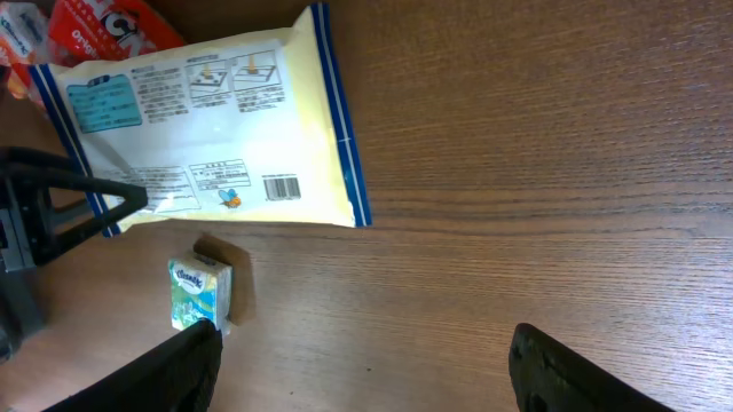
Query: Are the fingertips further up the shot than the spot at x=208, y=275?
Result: No.
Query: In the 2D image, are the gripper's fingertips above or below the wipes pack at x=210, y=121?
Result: Below.
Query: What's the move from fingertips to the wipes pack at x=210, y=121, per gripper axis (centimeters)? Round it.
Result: Left 10 cm, up 2 cm, forward 17 cm.
